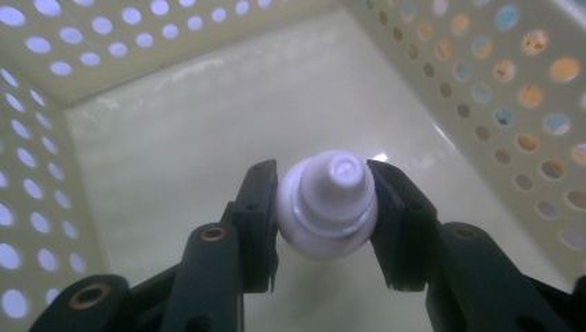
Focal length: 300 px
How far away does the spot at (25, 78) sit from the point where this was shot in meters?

Approximately 0.148 metres.

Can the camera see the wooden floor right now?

No.

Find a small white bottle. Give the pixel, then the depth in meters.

(326, 208), 0.072 metres

